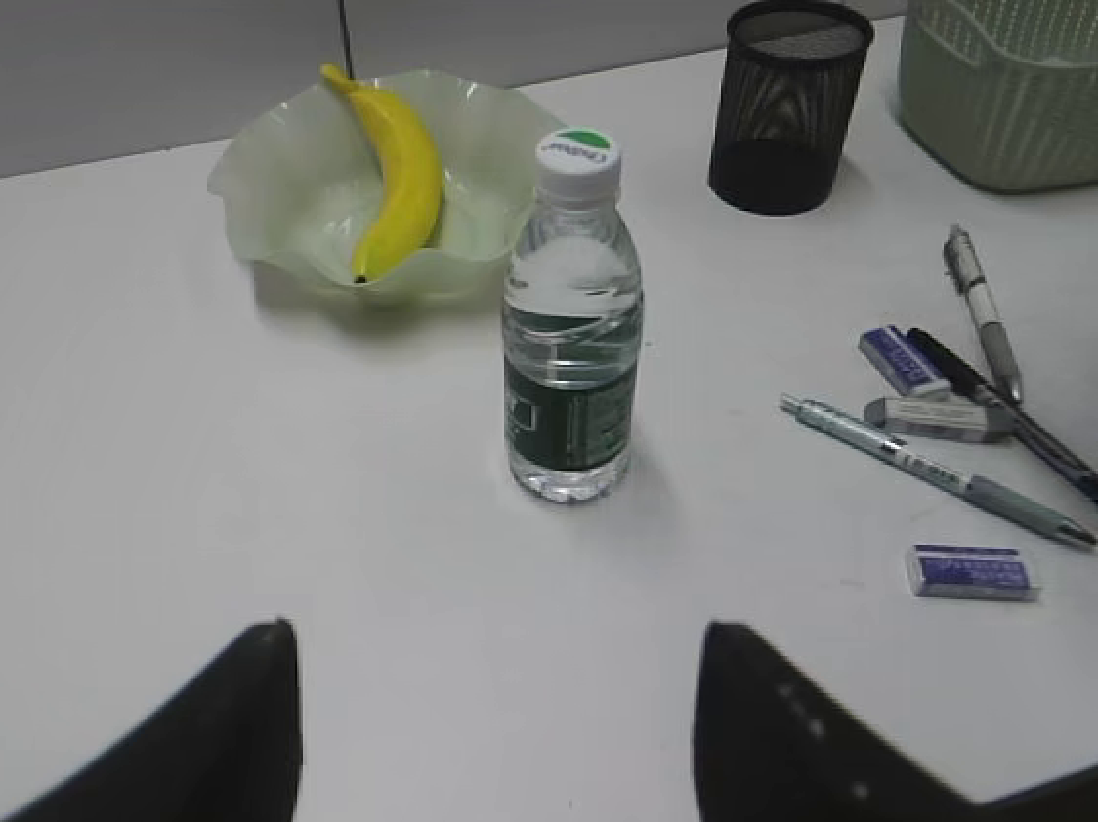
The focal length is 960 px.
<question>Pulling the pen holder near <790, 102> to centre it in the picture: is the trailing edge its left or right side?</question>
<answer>right</answer>
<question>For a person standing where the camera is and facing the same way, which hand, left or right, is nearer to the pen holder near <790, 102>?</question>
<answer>right</answer>
